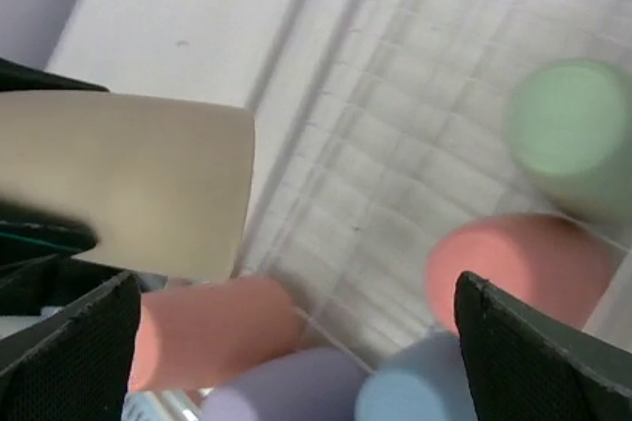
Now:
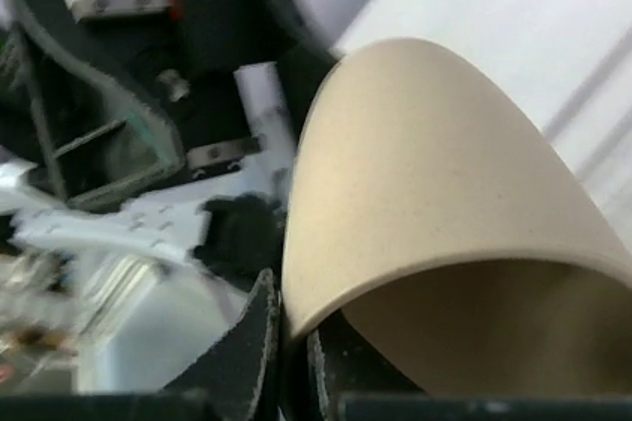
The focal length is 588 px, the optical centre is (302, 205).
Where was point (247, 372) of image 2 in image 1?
on the gripper
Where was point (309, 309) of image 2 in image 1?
moved
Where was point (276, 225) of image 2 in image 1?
hidden
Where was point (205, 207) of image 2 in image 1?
out of view
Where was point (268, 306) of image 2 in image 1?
on the gripper
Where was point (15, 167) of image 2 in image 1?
out of view
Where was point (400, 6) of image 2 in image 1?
out of view
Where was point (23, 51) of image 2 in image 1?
out of view
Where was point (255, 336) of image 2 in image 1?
on the gripper
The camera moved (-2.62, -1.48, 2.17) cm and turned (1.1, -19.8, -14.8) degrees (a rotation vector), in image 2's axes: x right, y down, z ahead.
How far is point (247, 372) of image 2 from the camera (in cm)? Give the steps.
Same point in image 1: it moves with the camera, so can't triangulate
Depth ~ 8.6 cm
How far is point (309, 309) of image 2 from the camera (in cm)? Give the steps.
Same point in image 1: it moved, so can't triangulate
Depth ~ 10.5 cm
